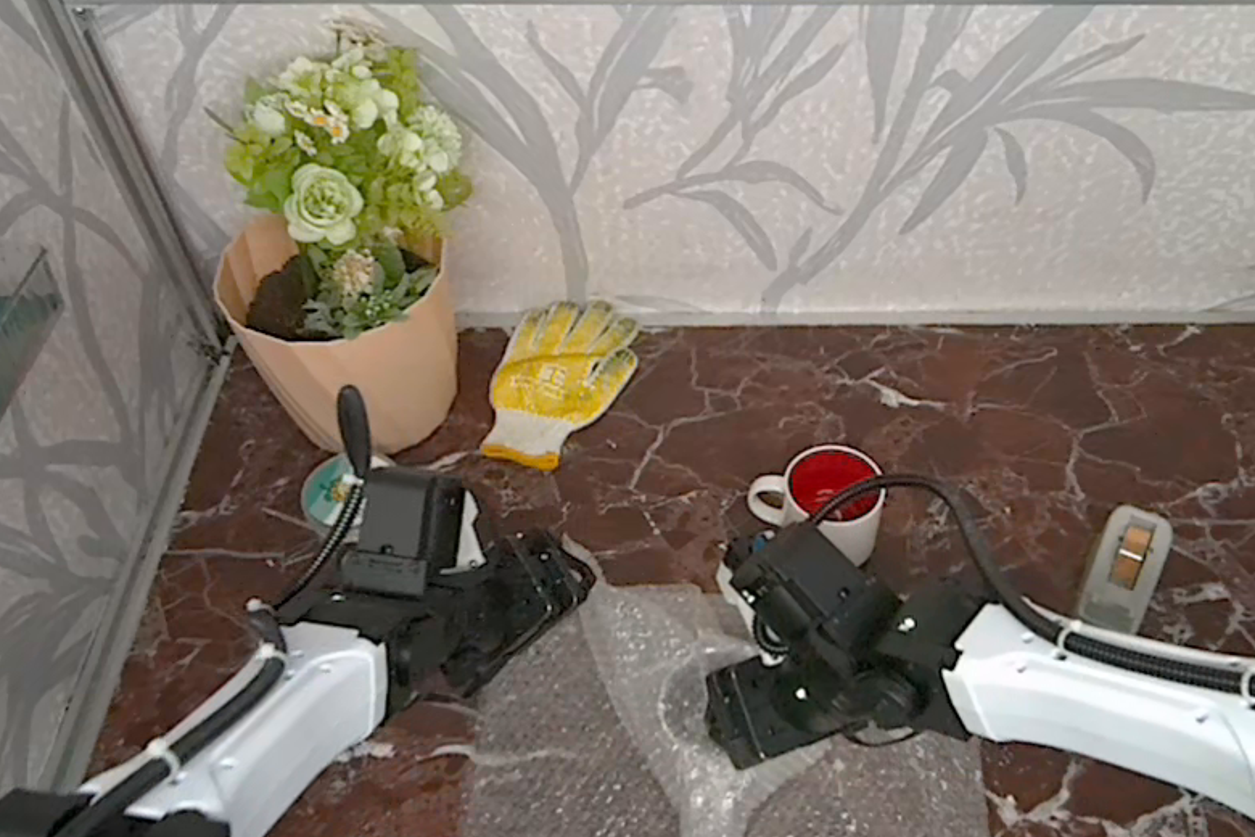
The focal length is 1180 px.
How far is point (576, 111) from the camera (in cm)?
108.1
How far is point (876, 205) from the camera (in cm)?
117.3
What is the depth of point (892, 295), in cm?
124.9
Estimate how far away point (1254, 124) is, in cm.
109.6
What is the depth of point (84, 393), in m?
1.05
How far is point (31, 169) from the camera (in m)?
0.97
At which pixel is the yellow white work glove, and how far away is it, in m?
(562, 364), 1.186 m
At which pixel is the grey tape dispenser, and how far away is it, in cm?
(1128, 556), 99.5 cm
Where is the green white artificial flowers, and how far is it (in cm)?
(348, 144), 96.1 cm
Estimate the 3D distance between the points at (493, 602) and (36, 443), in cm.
46.8
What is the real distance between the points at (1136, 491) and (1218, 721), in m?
0.62
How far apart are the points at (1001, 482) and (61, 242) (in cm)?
86.0
